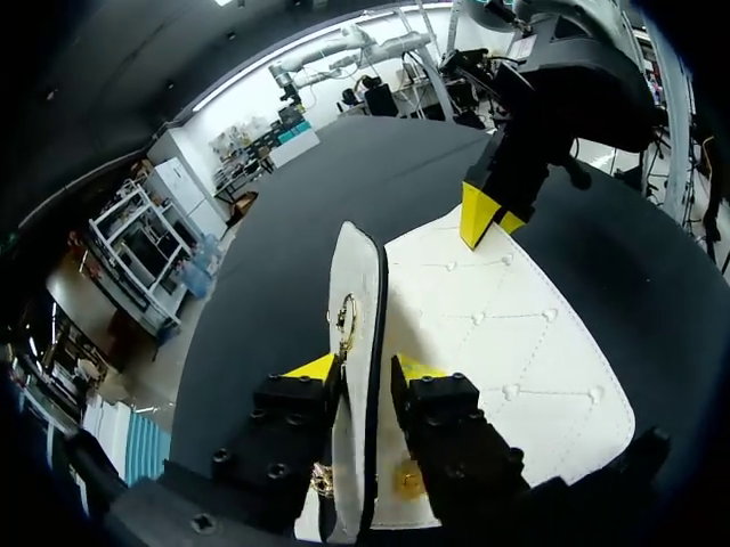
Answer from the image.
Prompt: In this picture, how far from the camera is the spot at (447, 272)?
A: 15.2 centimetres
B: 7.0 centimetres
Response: A: 15.2 centimetres

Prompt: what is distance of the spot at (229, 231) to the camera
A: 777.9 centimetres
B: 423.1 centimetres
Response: B: 423.1 centimetres

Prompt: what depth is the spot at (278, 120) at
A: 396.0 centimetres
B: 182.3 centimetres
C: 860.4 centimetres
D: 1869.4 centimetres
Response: A: 396.0 centimetres

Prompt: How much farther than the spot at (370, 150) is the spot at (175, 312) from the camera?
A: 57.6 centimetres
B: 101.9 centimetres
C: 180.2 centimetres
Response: C: 180.2 centimetres

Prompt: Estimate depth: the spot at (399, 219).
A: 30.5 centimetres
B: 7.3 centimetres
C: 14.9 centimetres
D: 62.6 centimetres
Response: A: 30.5 centimetres

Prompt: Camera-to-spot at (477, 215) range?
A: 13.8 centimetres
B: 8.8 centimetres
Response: A: 13.8 centimetres

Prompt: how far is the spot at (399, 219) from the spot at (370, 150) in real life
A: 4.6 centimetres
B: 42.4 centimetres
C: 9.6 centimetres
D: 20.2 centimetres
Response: B: 42.4 centimetres

